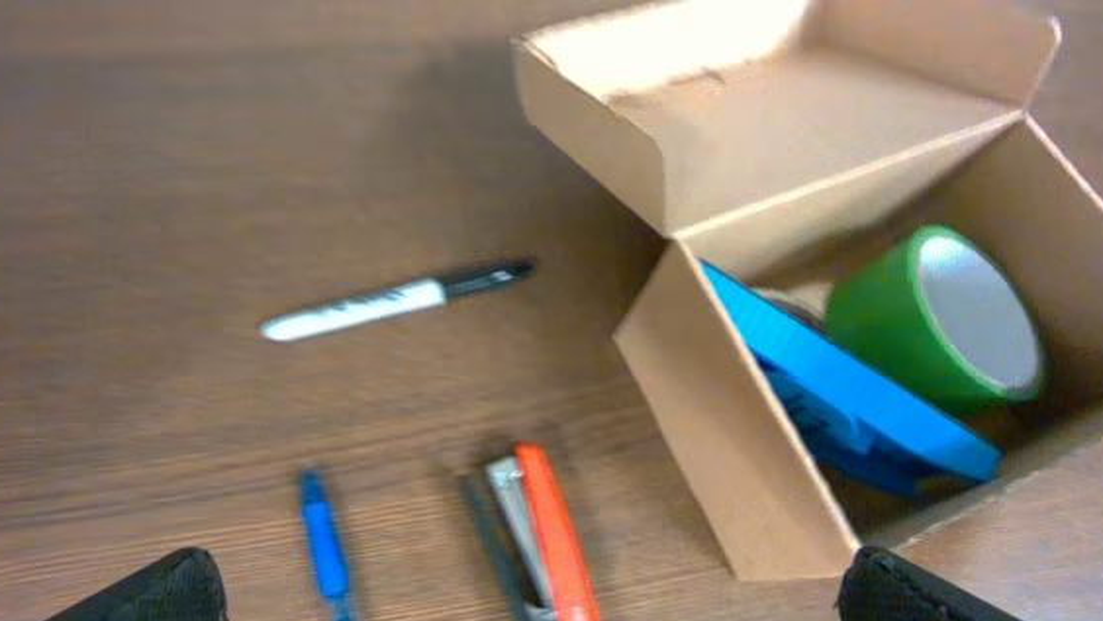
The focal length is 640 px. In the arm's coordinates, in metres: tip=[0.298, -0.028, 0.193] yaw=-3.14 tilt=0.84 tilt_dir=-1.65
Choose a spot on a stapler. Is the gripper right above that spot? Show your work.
Stapler: at (512, 492)
Spot straight below the gripper: (492, 598)
Offset right in the image ≈ 0.006 m
Offset up in the image ≈ 0.045 m
Image right, in the arm's axes = (cos(yaw), sin(yaw)) = (cos(-3.14), sin(-3.14)) = (-1.000, -0.002)
Image up, in the arm's axes = (-sin(yaw), cos(yaw)) = (0.002, -1.000)
Move = offset right · image right + offset up · image up = 0.006 · (-1.000, -0.002) + 0.045 · (0.002, -1.000) = (-0.006, -0.045) m
New position = tip + move = (0.298, -0.028) + (-0.006, -0.045) = (0.292, -0.073) m
Length of the move = √((-0.006)² + (-0.045)²) = 0.045 m
Lined up (within 0.02 m)? 0.045 ≥ 0.02, so no
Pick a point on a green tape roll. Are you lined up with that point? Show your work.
Green tape roll: at (925, 314)
Spot straight below the gripper: (492, 598)
Offset right in the image ≈ 0.181 m
Offset up in the image ≈ 0.117 m
Image right, in the arm's axes = (cos(yaw), sin(yaw)) = (cos(-3.14), sin(-3.14)) = (-1.000, -0.002)
Image up, in the arm's axes = (-sin(yaw), cos(yaw)) = (0.002, -1.000)
Move = offset right · image right + offset up · image up = 0.181 · (-1.000, -0.002) + 0.117 · (0.002, -1.000) = (-0.181, -0.117) m
New position = tip + move = (0.298, -0.028) + (-0.181, -0.117) = (0.117, -0.145) m
Length of the move = √((-0.181)² + (-0.117)²) = 0.216 m
Lined up (within 0.02 m)? 0.216 ≥ 0.02, so no
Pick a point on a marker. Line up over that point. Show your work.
Marker: at (422, 294)
Spot straight below the gripper: (492, 598)
Offset right in the image ≈ -0.042 m
Offset up in the image ≈ 0.143 m
Image right, in the arm's axes = (cos(yaw), sin(yaw)) = (cos(-3.14), sin(-3.14)) = (-1.000, -0.002)
Image up, in the arm's axes = (-sin(yaw), cos(yaw)) = (0.002, -1.000)
Move = offset right · image right + offset up · image up = -0.042 · (-1.000, -0.002) + 0.143 · (0.002, -1.000) = (0.042, -0.143) m
New position = tip + move = (0.298, -0.028) + (0.042, -0.143) = (0.340, -0.171) m
Length of the move = √(0.042² + (-0.143)²) = 0.149 m
Lined up before moving (within 0.02 m)? 0.149 ≥ 0.02, so no
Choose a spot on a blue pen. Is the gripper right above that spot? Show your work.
Blue pen: at (334, 569)
Spot straight below the gripper: (492, 598)
Offset right in the image ≈ -0.070 m
Offset up in the image ≈ 0.011 m
Image right, in the arm's axes = (cos(yaw), sin(yaw)) = (cos(-3.14), sin(-3.14)) = (-1.000, -0.002)
Image up, in the arm's axes = (-sin(yaw), cos(yaw)) = (0.002, -1.000)
Move = offset right · image right + offset up · image up = -0.070 · (-1.000, -0.002) + 0.011 · (0.002, -1.000) = (0.070, -0.011) m
New position = tip + move = (0.298, -0.028) + (0.070, -0.011) = (0.368, -0.039) m
Length of the move = √(0.070² + (-0.011)²) = 0.071 m
Lined up (within 0.02 m)? 0.071 ≥ 0.02, so no
